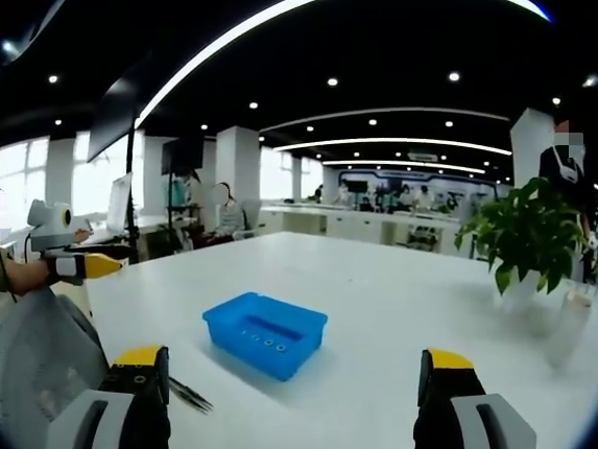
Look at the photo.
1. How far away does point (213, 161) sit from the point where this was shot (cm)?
Roughly 474.6 centimetres.
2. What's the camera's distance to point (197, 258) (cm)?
About 78.0 centimetres.
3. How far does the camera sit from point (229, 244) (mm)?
That's 1017 millimetres.
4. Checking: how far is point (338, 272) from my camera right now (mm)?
683 millimetres from the camera.
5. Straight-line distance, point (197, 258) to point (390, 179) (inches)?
~221.6 inches
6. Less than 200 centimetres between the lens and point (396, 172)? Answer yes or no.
no
